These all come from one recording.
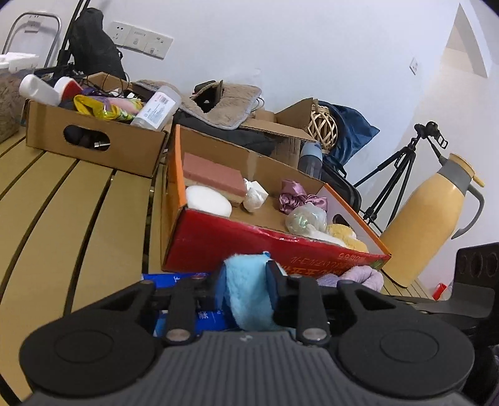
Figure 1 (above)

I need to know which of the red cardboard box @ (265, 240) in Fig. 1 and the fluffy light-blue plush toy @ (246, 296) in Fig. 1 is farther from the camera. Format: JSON {"estimate": "red cardboard box"}
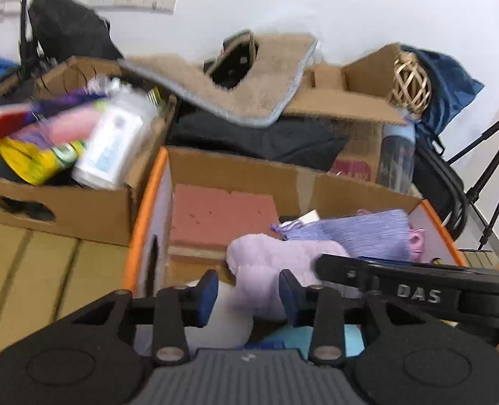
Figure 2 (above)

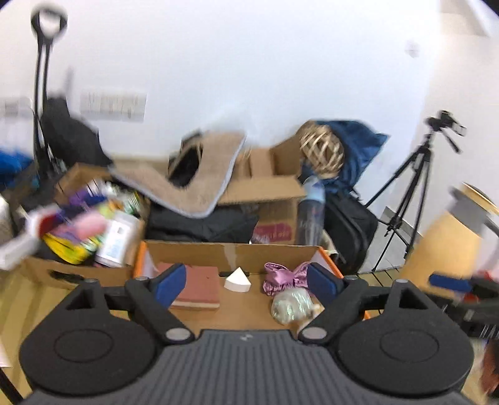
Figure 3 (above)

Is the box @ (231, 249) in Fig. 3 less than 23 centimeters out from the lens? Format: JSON {"estimate": false}
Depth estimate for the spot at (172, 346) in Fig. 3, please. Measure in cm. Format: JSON {"estimate_cm": 5.3}
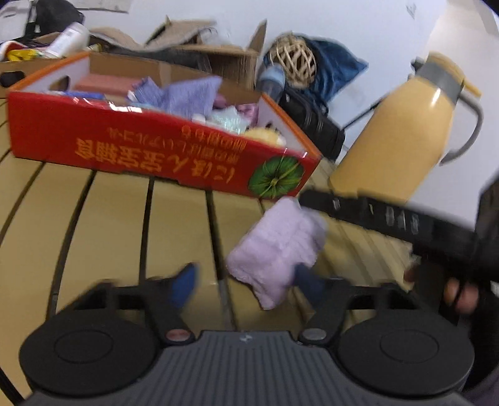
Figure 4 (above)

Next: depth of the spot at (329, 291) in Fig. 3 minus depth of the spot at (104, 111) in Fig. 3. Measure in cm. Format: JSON {"estimate_cm": -55.4}
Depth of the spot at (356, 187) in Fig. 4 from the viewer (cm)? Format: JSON {"estimate_cm": 33.3}
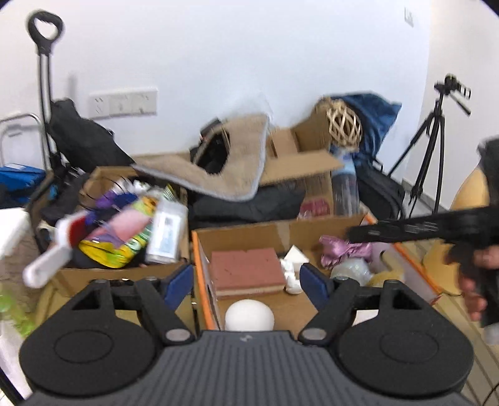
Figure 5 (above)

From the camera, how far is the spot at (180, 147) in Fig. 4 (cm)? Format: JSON {"estimate_cm": 18.5}
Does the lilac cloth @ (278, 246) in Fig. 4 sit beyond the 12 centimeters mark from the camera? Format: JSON {"estimate": true}
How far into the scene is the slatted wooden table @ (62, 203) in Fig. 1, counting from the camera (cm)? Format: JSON {"estimate_cm": 18.3}
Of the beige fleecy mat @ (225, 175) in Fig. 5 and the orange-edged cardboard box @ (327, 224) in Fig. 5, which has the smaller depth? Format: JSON {"estimate": "orange-edged cardboard box"}
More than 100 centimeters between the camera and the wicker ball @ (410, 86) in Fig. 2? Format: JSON {"estimate": false}
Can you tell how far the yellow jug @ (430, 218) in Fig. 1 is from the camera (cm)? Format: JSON {"estimate_cm": 36.1}
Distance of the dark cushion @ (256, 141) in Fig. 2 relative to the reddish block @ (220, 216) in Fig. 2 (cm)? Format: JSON {"estimate_cm": 10.0}
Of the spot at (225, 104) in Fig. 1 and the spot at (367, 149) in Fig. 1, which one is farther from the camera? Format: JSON {"estimate": "spot at (367, 149) in Fig. 1"}
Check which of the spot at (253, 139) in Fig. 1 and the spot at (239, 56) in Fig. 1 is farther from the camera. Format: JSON {"estimate": "spot at (239, 56) in Fig. 1"}
